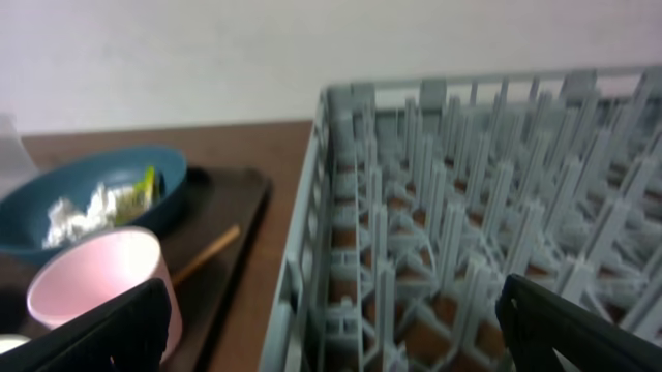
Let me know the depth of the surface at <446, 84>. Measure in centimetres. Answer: 43.7 cm
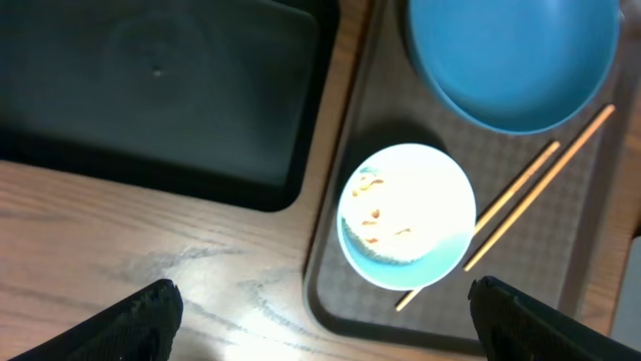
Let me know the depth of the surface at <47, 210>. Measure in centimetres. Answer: 26.0 cm
